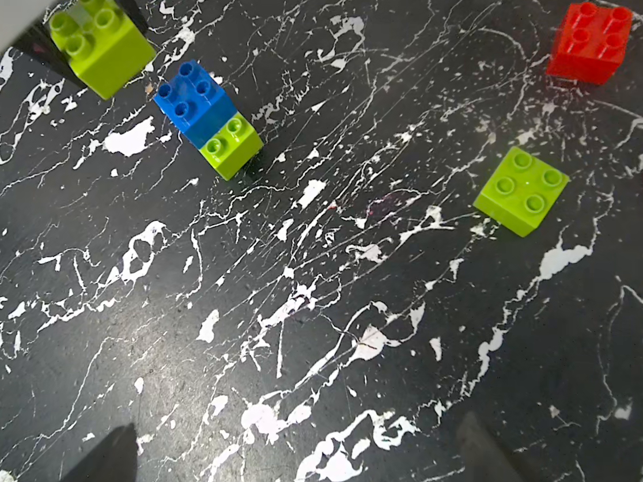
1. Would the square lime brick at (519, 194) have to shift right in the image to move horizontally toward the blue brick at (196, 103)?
No.
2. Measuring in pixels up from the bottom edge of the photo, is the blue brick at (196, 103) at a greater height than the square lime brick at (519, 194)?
Yes.
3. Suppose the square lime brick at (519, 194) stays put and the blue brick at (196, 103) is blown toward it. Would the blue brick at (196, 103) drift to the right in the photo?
Yes.
